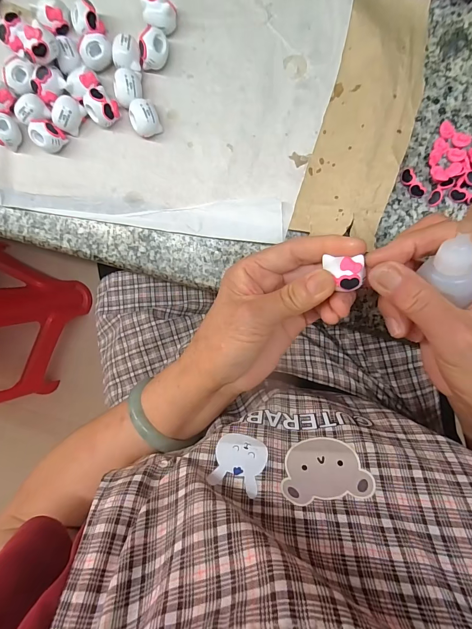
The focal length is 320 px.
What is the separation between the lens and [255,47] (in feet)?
0.81

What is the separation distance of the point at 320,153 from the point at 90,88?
0.609ft

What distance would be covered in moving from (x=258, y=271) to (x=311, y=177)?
10.1 centimetres

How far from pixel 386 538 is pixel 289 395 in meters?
0.10

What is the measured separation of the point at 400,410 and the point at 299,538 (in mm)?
230

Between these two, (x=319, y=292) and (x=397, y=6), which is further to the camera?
(x=397, y=6)

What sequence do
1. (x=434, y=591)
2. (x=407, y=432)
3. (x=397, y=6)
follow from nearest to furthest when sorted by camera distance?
1. (x=434, y=591)
2. (x=407, y=432)
3. (x=397, y=6)

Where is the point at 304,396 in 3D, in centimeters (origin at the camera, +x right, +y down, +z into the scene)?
(5.1, 6.1, 23.8)

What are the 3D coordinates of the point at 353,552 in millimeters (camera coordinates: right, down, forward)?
(57, 116, 155)

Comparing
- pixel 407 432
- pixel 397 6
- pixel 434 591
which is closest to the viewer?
pixel 434 591

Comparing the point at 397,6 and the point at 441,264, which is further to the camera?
the point at 397,6

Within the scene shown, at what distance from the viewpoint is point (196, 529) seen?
0.491ft

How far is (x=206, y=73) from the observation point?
0.836 feet

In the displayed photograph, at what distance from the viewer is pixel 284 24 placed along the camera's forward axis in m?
0.24

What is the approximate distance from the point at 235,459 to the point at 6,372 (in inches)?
53.70

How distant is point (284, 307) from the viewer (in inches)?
7.76

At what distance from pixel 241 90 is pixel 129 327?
1.005 ft

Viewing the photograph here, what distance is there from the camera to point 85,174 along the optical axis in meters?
0.27

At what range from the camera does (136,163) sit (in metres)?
0.27

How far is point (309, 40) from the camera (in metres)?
0.24

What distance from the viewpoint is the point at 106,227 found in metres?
0.28

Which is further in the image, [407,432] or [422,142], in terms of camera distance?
[422,142]

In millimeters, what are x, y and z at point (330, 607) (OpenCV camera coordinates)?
(34, 106, 115)
